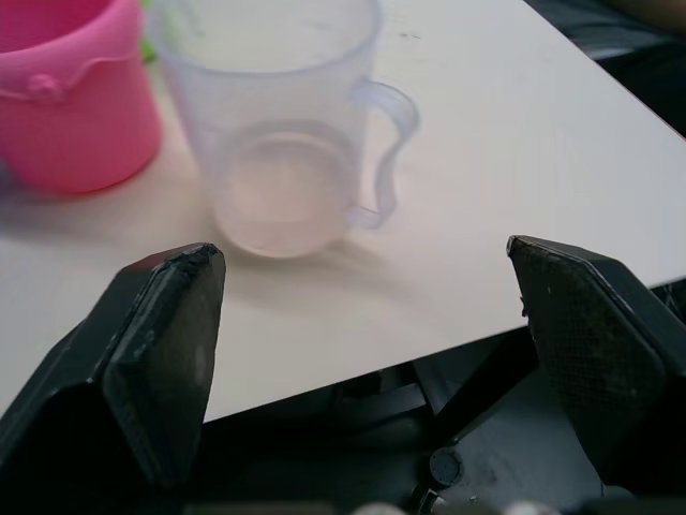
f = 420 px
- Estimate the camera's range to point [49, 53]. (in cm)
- 17.1 cm
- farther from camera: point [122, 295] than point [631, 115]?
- no
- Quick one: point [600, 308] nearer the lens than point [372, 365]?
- yes
